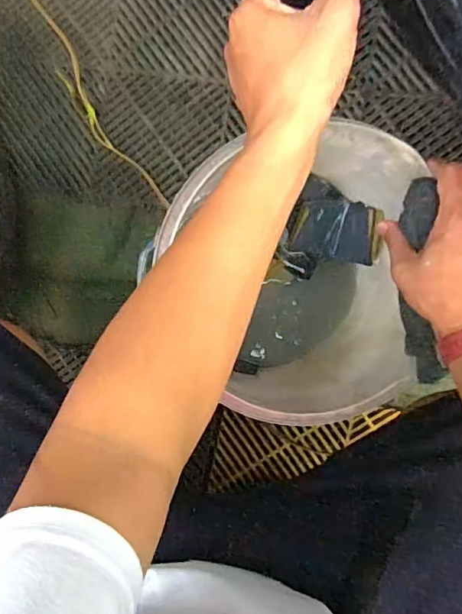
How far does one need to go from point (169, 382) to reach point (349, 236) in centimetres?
42.9

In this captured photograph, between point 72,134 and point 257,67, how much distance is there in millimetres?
506

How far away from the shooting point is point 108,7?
76.7 cm

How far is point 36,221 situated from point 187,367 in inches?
22.92

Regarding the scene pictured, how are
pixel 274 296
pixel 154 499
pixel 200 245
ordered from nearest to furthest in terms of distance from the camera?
1. pixel 154 499
2. pixel 200 245
3. pixel 274 296

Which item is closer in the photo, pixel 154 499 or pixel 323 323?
pixel 154 499

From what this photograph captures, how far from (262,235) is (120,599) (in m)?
0.232

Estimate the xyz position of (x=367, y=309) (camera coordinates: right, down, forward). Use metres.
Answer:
(0.156, 0.007, 0.677)

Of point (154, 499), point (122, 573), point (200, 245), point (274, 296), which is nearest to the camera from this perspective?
point (122, 573)

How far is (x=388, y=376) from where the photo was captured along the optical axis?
552 millimetres

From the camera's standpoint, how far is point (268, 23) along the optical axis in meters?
0.343

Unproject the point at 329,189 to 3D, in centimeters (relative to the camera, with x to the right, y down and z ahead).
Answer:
(10.1, -13.9, 63.8)

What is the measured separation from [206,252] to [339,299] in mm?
424

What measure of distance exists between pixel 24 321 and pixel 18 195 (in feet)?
0.690

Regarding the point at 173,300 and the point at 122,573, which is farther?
the point at 173,300

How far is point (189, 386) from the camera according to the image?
287mm

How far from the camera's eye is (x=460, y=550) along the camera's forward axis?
0.490m

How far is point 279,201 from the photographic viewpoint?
1.107 ft

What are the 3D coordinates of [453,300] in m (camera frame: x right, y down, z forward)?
(0.171, -0.002, 0.461)

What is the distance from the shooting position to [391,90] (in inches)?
31.62

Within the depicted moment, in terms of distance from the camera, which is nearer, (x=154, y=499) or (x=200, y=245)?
(x=154, y=499)

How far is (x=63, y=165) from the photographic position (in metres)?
0.758

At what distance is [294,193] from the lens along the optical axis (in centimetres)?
34.9
